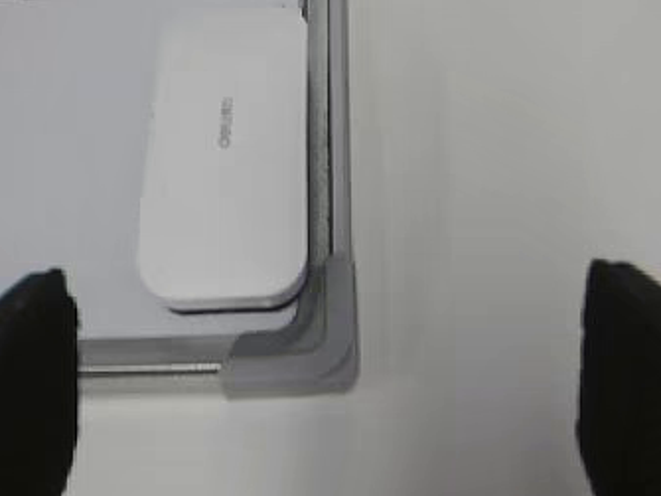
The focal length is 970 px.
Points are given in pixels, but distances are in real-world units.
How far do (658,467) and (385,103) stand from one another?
0.317 meters

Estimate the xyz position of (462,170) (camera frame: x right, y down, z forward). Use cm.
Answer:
(5.3, -3.1, 38.9)

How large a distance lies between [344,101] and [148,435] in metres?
0.153

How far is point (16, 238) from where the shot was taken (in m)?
0.383

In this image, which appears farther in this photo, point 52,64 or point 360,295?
point 52,64

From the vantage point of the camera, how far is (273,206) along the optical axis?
0.357 metres

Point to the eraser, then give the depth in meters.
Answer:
(221, 157), 0.368 meters

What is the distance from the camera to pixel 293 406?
1.151 feet

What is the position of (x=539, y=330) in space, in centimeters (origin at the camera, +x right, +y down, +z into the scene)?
(7.6, 3.0, 35.7)

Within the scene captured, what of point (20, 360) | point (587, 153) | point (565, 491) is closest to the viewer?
point (20, 360)

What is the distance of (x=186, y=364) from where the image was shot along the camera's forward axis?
0.347m

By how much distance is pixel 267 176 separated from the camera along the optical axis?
0.363m

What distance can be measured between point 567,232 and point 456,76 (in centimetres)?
8.5

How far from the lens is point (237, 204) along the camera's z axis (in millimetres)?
357

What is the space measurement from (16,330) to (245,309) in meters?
0.256

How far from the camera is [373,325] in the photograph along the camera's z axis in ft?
1.189

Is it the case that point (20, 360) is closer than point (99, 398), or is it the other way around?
point (20, 360)

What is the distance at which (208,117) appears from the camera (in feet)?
1.239
